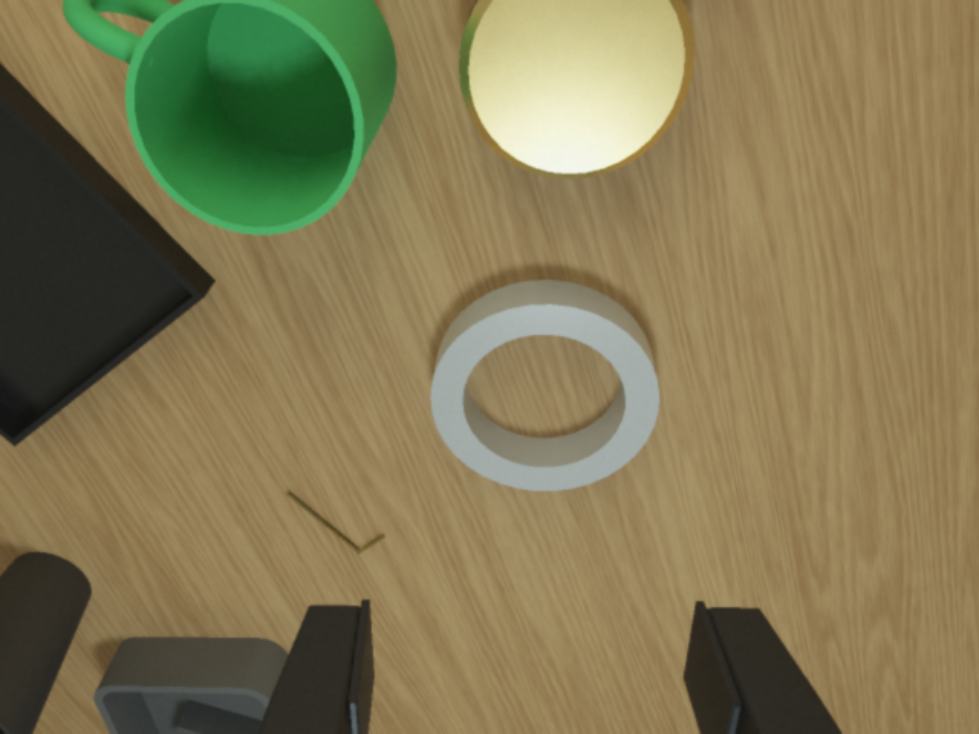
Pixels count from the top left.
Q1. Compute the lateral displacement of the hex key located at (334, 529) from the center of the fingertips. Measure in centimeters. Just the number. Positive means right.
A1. -7.5

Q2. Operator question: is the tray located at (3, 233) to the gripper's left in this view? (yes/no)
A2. yes

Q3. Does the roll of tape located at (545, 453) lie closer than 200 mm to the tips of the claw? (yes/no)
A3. no

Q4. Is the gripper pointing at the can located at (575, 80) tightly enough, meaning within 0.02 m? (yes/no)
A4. no

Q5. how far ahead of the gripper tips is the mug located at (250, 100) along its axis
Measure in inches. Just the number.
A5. 11.2

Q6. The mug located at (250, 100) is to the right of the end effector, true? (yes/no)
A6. no

